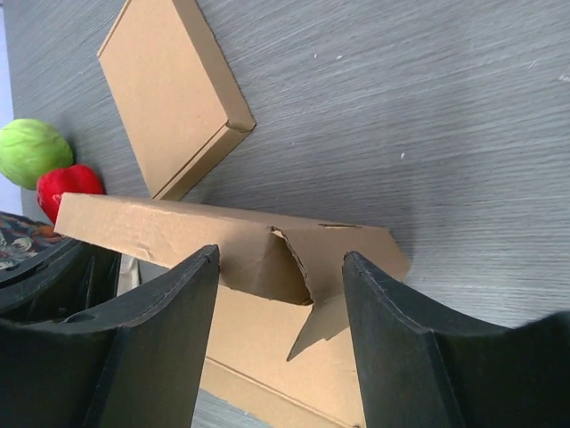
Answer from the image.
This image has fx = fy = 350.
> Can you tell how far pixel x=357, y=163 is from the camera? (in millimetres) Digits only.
259
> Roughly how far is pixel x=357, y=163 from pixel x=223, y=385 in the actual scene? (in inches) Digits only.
10.0
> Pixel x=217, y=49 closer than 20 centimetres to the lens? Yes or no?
no
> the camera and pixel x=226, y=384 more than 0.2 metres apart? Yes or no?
yes
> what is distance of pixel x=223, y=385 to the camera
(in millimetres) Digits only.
346
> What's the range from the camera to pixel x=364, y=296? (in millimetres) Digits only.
107
